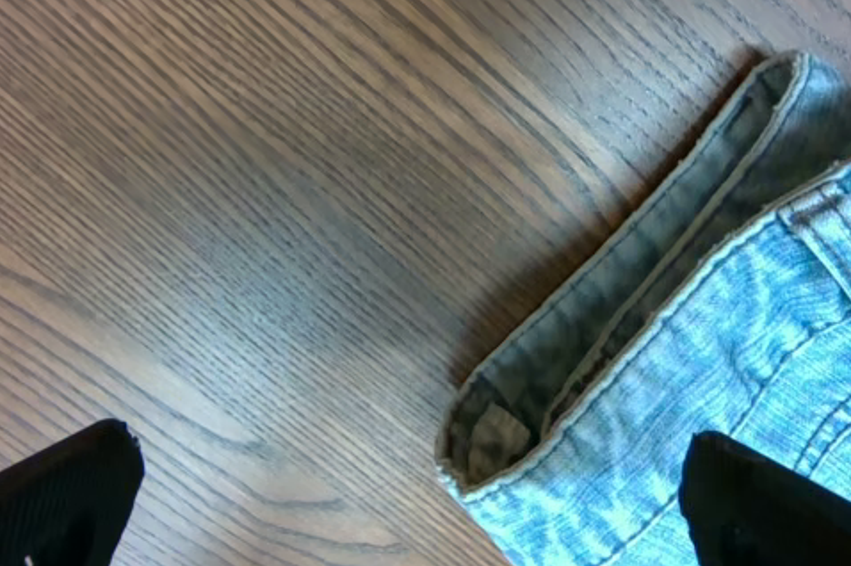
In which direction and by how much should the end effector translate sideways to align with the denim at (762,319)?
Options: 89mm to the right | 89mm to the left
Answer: 89mm to the right
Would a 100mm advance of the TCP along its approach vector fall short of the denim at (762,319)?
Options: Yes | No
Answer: No
